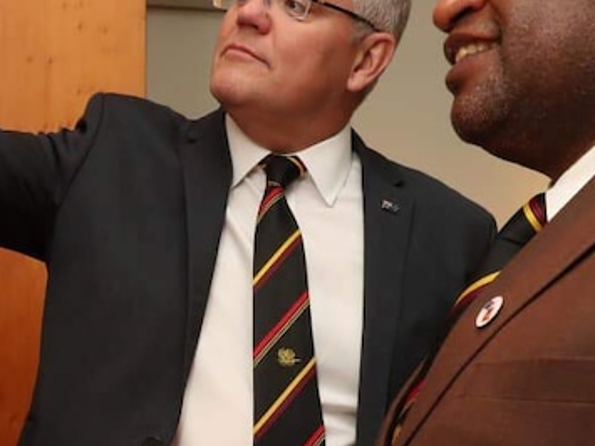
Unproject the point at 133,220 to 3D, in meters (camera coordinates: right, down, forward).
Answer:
(-0.25, 0.00, 2.12)

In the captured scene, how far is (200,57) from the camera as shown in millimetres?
4599

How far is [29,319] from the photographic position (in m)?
2.80

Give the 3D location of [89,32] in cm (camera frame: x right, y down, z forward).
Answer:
(-44, -40, 291)

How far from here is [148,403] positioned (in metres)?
1.97

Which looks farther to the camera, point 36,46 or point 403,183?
point 36,46

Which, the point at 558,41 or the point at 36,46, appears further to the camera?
the point at 36,46

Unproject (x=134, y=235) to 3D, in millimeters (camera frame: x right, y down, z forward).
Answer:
(-247, 19, 2106)

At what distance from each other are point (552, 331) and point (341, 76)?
1.16m

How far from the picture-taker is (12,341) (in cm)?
278

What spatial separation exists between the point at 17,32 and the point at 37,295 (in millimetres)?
552

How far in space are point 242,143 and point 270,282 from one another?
0.28 metres

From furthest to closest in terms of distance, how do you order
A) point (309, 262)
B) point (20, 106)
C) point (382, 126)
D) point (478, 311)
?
point (382, 126), point (20, 106), point (309, 262), point (478, 311)

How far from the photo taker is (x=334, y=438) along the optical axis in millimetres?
2031

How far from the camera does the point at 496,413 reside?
1250 mm

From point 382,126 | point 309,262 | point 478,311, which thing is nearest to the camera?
point 478,311

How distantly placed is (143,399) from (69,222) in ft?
1.06

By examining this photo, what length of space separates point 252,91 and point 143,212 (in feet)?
0.89

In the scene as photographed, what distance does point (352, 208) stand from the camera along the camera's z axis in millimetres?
2247

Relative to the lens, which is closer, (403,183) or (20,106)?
(403,183)

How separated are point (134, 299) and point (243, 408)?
0.74ft

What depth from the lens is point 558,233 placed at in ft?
4.46

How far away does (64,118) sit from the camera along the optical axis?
2879 millimetres
